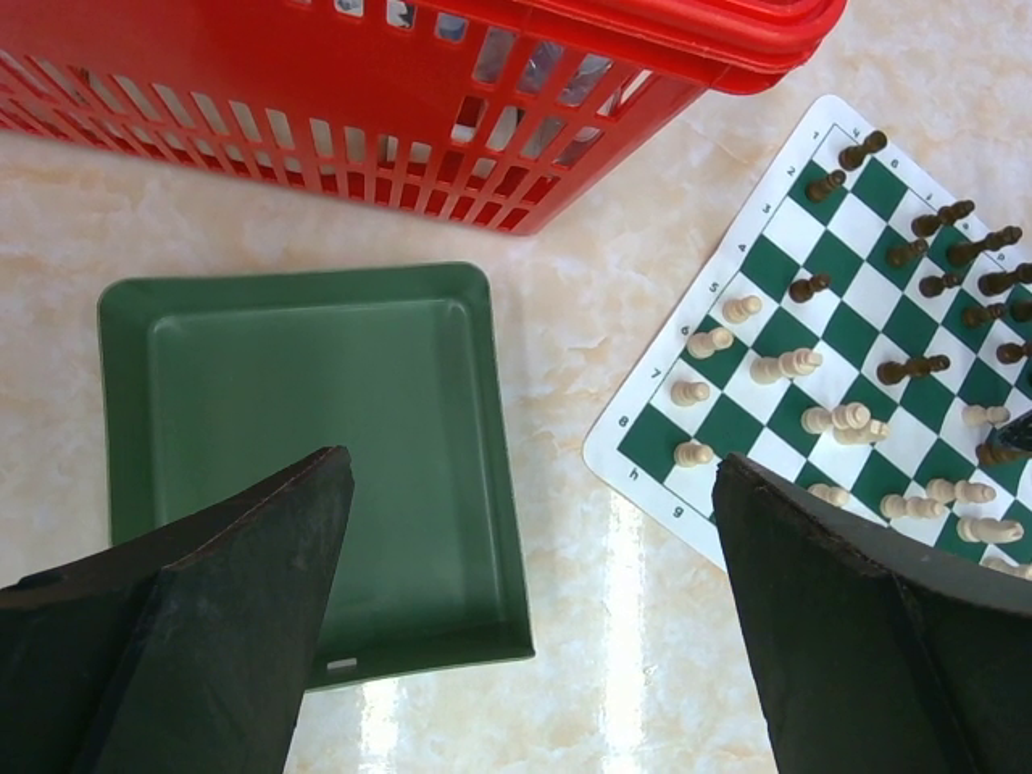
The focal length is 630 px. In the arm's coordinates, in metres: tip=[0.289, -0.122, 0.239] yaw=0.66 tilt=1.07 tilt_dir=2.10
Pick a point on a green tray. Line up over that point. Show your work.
Green tray: pixel (234, 374)
Going straight down, the gripper lands at: (439, 491)
Offset right in the image ~ -0.115 m
Offset up in the image ~ 0.063 m
Image right, in the arm's axes = (cos(yaw), sin(yaw)) = (cos(0.66), sin(0.66)) = (0.790, 0.613)
Image up, in the arm's axes = (-sin(yaw), cos(yaw)) = (-0.613, 0.790)
Move = offset right * image right + offset up * image up = -0.115 * (0.790, 0.613) + 0.063 * (-0.613, 0.790) = (-0.129, -0.021) m
Goal = tip + move = (0.289, -0.122) + (-0.129, -0.021) = (0.160, -0.143) m
Distance to move = sqrt((-0.129)**2 + (-0.021)**2) = 0.131 m
Lined up to begin with (within 0.02 m)? 0.131 >= 0.02, so no
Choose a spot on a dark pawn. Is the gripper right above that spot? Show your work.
Dark pawn: pixel (876, 141)
Going straight down, the gripper lands at: (439, 491)
Offset right in the image ~ 0.285 m
Offset up in the image ~ 0.236 m
Image right, in the arm's axes = (cos(yaw), sin(yaw)) = (cos(0.66), sin(0.66)) = (0.790, 0.613)
Image up, in the arm's axes = (-sin(yaw), cos(yaw)) = (-0.613, 0.790)
Move = offset right * image right + offset up * image up = 0.285 * (0.790, 0.613) + 0.236 * (-0.613, 0.790) = (0.080, 0.361) m
Goal = tip + move = (0.289, -0.122) + (0.080, 0.361) = (0.369, 0.239) m
Distance to move = sqrt(0.080**2 + 0.361**2) = 0.370 m
Lined up (within 0.02 m)? 0.370 >= 0.02, so no
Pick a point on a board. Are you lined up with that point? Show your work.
Board: pixel (873, 318)
Going straight down, the gripper lands at: (439, 491)
Offset right in the image ~ 0.300 m
Offset up in the image ~ 0.122 m
Image right, in the arm's axes = (cos(yaw), sin(yaw)) = (cos(0.66), sin(0.66)) = (0.790, 0.613)
Image up, in the arm's axes = (-sin(yaw), cos(yaw)) = (-0.613, 0.790)
Move = offset right * image right + offset up * image up = 0.300 * (0.790, 0.613) + 0.122 * (-0.613, 0.790) = (0.162, 0.280) m
Goal = tip + move = (0.289, -0.122) + (0.162, 0.280) = (0.451, 0.158) m
Distance to move = sqrt(0.162**2 + 0.280**2) = 0.323 m
Lined up (within 0.02 m)? 0.323 >= 0.02, so no
